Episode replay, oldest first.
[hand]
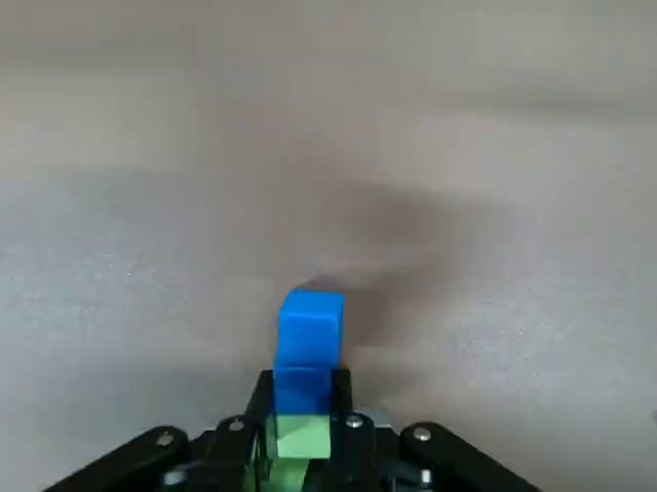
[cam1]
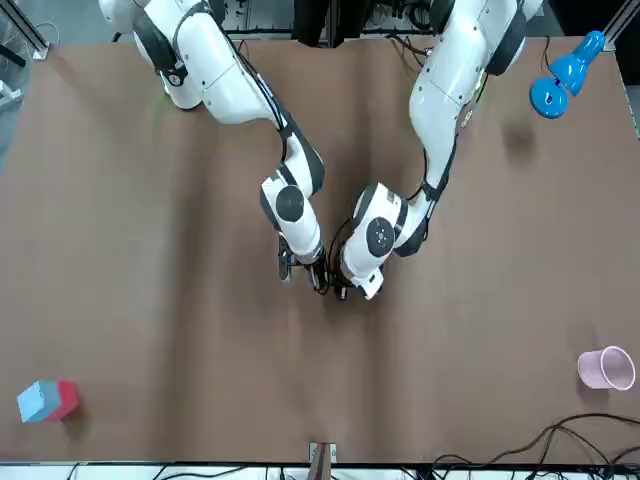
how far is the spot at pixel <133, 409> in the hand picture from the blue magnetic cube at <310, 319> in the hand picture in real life around 10.5 cm
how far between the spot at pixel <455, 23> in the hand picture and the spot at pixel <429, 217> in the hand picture around 5.8 cm
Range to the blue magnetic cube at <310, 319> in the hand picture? around 12.7 cm
